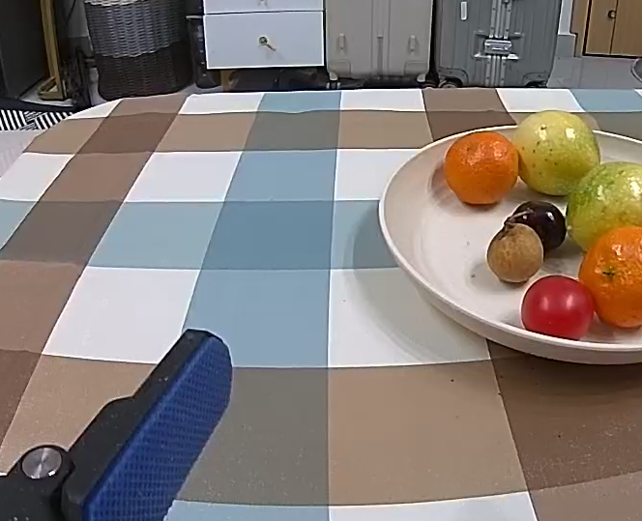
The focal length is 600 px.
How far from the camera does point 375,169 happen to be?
36.6cm

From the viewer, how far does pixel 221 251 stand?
30.5 cm

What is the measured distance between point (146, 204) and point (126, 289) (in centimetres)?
8.0

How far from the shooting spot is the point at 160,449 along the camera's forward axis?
93 millimetres

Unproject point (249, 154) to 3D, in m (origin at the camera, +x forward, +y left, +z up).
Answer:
(0.393, 0.049, 0.069)

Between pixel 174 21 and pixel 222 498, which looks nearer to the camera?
pixel 222 498

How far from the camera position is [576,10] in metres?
1.844

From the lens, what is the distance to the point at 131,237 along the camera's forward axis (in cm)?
31.8

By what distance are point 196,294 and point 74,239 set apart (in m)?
0.095

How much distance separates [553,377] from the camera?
0.723 feet

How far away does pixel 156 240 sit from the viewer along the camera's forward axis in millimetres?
317

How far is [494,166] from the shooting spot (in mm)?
297

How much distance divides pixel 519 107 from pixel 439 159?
153 millimetres

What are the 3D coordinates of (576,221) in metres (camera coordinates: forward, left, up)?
(0.252, -0.115, 0.016)

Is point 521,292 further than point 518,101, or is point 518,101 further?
point 518,101

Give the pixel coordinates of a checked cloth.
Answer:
(262, 236)

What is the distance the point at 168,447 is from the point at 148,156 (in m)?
0.331
